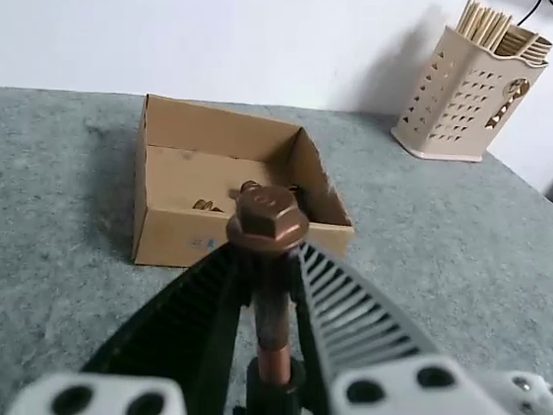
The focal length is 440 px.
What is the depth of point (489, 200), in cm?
56.5
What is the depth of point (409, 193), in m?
0.512
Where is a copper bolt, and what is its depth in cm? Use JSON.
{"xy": [268, 223], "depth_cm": 10.4}
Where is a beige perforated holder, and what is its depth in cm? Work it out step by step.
Location: (464, 101)
Endpoints: (427, 158), (512, 22)
Size in the image = √((512 - 427)² + (158 - 22)²) = 160 px
Actual size ≈ 20.2 cm
Depth = focal length · actual size / size in the image = 440 · 20.2 / 160 = 55.5 cm
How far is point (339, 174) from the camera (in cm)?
49.5
